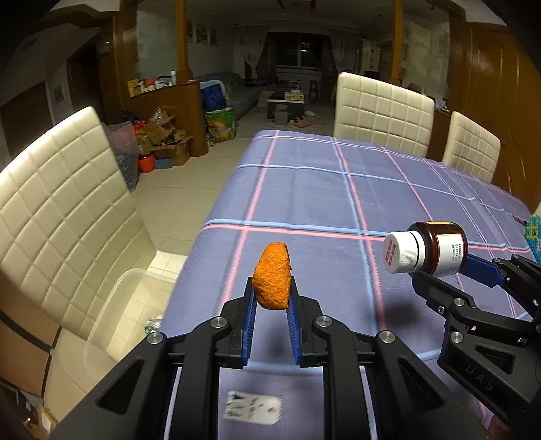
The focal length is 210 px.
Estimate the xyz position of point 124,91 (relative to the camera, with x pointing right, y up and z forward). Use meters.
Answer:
(-1.644, 1.557, 1.501)

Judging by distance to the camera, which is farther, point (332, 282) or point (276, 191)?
point (276, 191)

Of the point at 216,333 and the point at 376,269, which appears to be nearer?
the point at 216,333

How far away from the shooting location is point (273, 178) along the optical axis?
34.8 cm

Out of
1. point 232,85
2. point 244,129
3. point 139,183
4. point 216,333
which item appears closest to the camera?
point 216,333

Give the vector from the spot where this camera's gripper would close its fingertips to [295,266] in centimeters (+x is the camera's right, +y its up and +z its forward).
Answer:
(2.7, -0.5, 9.3)

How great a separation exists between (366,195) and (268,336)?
0.274 metres

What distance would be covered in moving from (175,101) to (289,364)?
230.8cm

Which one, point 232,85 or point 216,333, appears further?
point 232,85

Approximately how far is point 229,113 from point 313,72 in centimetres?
400.1

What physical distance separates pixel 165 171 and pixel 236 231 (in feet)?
6.843

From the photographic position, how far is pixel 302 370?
0.475 ft

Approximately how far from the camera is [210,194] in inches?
63.92

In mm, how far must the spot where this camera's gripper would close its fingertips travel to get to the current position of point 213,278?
102

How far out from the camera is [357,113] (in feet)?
1.864

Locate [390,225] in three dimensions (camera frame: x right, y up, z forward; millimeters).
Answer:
(176, 6, 271)

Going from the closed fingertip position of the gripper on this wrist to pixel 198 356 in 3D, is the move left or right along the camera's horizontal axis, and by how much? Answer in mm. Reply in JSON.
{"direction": "left", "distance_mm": 23}

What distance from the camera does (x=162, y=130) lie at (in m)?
1.701

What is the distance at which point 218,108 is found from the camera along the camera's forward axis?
7.361 ft

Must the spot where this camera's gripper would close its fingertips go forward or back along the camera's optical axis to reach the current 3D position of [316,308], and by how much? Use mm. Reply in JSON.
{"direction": "back", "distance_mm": 44}

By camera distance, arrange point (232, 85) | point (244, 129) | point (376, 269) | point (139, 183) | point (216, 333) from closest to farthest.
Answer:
point (216, 333), point (376, 269), point (139, 183), point (244, 129), point (232, 85)

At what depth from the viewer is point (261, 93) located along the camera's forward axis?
3946 millimetres

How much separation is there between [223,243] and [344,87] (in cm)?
62.0

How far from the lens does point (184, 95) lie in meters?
1.630

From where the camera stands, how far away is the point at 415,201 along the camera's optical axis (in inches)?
12.54

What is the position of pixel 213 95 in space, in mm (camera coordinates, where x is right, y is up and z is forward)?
(-715, 1672, 2125)

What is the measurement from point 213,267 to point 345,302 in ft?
0.476
